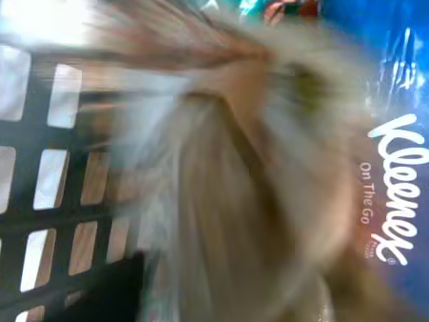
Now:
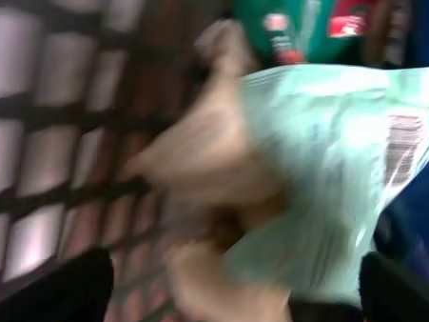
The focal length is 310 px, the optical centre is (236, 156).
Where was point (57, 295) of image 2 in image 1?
on the gripper
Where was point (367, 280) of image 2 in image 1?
on the gripper
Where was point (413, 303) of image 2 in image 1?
on the gripper
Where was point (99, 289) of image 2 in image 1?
on the gripper
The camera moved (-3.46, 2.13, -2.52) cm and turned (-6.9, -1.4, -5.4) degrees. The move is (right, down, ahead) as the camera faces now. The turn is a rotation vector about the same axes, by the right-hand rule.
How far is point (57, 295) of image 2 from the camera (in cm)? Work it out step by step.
In image 1: it moves with the camera, so can't triangulate
Estimated depth ≈ 6.8 cm
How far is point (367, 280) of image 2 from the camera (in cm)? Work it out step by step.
In image 1: it moves with the camera, so can't triangulate
Estimated depth ≈ 9.1 cm
